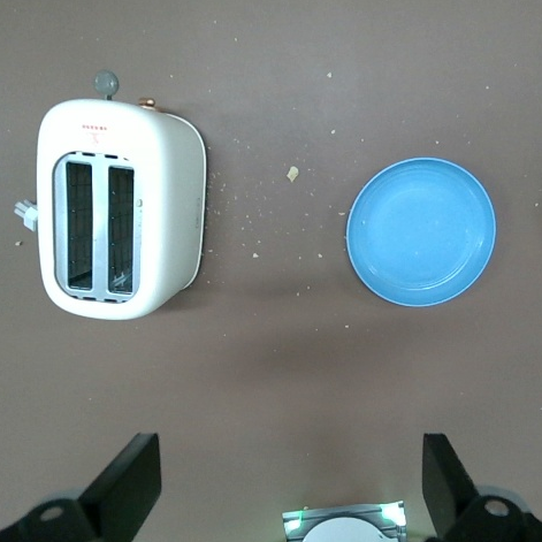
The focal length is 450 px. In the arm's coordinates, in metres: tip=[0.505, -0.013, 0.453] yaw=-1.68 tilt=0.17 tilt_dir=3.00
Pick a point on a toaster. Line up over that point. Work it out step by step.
Toaster: pixel (116, 214)
Spot straight below the gripper: (315, 234)
Offset right in the image ≈ -0.204 m
Offset up in the image ≈ 0.050 m
Image right, in the arm's axes = (cos(yaw), sin(yaw)) = (cos(-1.68), sin(-1.68)) = (-0.109, -0.994)
Image up, in the arm's axes = (-sin(yaw), cos(yaw)) = (0.994, -0.109)
Move = offset right * image right + offset up * image up = -0.204 * (-0.109, -0.994) + 0.050 * (0.994, -0.109) = (0.072, 0.197) m
Target = tip + move = (0.505, -0.013) + (0.072, 0.197) = (0.577, 0.184) m
Length of the move = sqrt(0.072^2 + 0.197^2) = 0.210 m
Lined up before moving (within 0.02 m)? 0.210 >= 0.02, so no
